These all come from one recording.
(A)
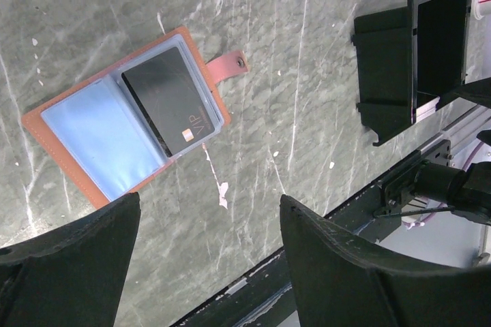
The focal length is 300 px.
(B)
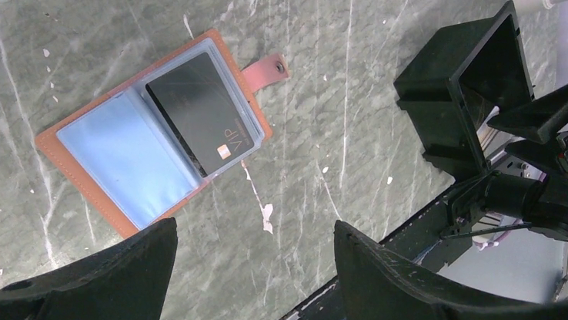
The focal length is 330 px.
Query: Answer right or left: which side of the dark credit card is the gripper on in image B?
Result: Right.
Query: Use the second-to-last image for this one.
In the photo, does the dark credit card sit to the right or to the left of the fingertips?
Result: Left.
